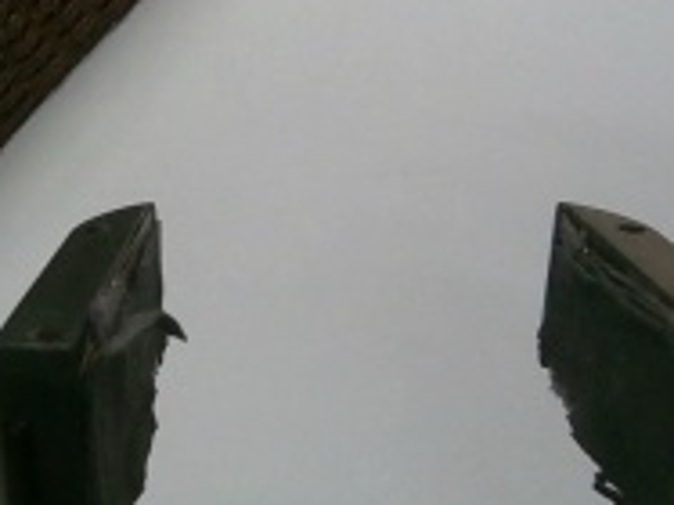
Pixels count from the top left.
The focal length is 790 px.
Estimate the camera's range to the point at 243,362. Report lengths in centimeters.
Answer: approximately 27.5 centimeters
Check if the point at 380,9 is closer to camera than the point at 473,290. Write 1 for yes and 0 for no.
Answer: 0
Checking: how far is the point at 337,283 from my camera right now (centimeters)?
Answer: approximately 28.0 centimeters
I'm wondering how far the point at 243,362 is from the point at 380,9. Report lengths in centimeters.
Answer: approximately 17.9 centimeters
